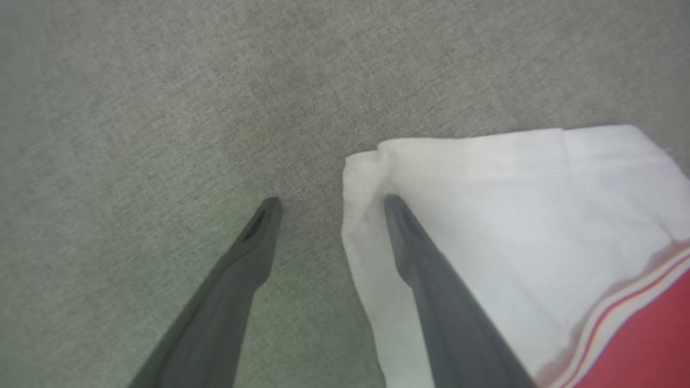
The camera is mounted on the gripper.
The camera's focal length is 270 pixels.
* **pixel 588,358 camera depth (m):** 0.107
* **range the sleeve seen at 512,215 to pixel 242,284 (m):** 0.103
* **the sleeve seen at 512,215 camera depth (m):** 0.106
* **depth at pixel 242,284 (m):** 0.072
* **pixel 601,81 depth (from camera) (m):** 0.107
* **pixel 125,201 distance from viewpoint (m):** 0.106
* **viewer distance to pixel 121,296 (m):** 0.106
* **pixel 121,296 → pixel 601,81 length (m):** 0.222
